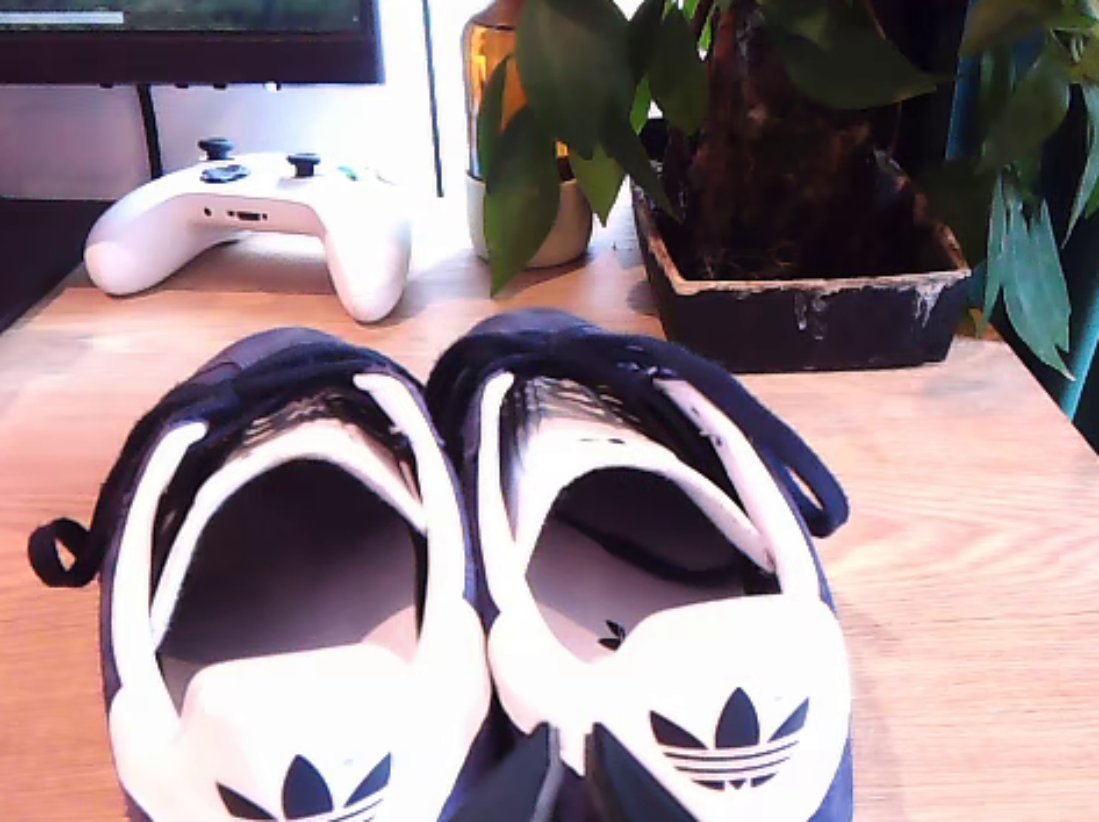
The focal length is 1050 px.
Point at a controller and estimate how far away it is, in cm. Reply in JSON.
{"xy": [263, 214], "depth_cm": 50.4}
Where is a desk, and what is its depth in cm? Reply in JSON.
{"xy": [1051, 669], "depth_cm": 31.0}
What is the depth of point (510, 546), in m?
0.235
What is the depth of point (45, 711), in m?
0.300
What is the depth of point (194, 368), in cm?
46.1
